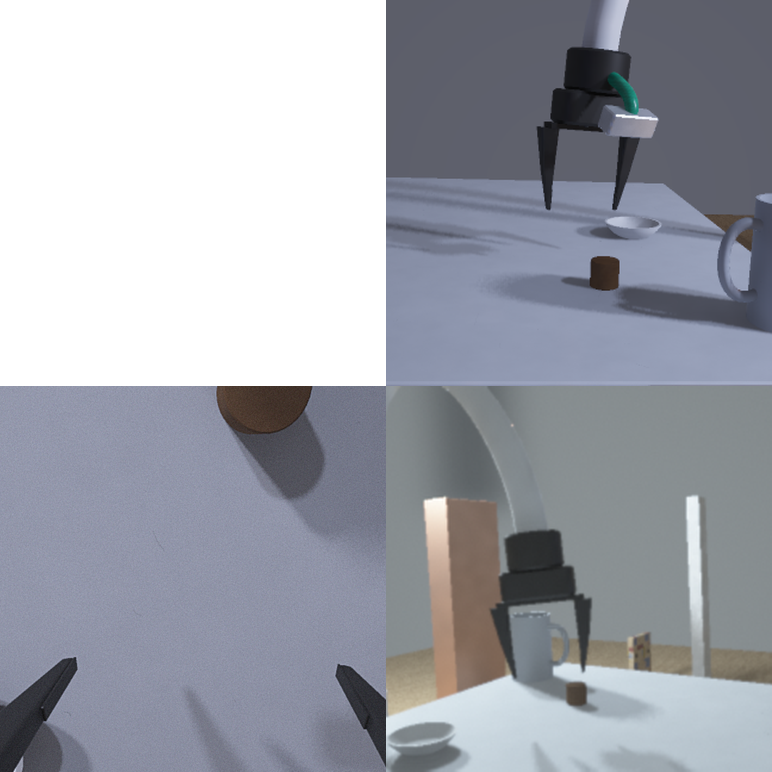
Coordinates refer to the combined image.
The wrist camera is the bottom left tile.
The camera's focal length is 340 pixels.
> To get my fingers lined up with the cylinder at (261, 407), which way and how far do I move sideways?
Right 0.018 m.
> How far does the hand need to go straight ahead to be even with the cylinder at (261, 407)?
0.033 m.
